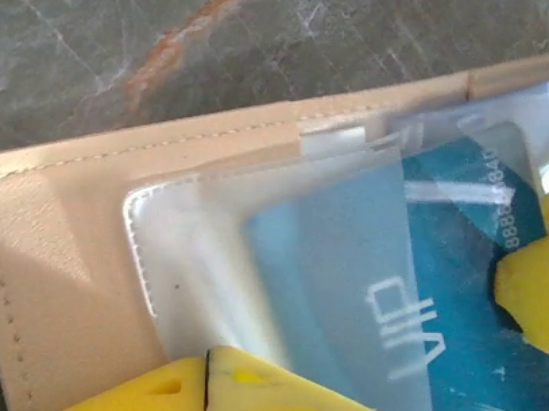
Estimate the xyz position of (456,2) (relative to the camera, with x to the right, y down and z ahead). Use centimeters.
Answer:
(6.5, -7.4, 19.8)

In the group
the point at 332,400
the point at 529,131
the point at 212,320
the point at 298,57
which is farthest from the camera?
the point at 298,57

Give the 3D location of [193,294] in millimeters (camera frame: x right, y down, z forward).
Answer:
(-15, 16, 94)

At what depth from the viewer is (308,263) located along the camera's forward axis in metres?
0.10

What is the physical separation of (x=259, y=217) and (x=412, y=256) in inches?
1.22

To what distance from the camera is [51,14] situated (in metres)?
0.10

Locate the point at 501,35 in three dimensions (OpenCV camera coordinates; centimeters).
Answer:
(8.8, -6.7, 21.6)

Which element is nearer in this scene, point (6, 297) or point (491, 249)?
point (6, 297)

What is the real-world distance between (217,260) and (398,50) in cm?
10.5

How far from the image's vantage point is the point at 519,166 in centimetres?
11.3

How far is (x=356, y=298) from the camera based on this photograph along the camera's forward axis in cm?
10.4

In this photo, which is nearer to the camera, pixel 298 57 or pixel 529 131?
pixel 529 131

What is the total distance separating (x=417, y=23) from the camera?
17.8 centimetres

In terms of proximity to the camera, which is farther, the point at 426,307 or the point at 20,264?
the point at 426,307

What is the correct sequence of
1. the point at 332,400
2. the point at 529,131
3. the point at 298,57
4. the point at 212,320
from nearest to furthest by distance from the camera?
the point at 332,400, the point at 212,320, the point at 529,131, the point at 298,57

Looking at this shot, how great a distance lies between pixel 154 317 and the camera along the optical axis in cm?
9.2

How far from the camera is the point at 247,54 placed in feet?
0.41

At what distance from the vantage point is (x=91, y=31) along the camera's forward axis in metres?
0.10

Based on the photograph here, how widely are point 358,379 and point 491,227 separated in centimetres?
4.0

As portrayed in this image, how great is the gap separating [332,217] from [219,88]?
0.134 ft

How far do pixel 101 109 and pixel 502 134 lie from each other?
0.08 meters

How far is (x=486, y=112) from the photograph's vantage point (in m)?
0.12

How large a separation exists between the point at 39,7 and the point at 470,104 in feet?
0.29
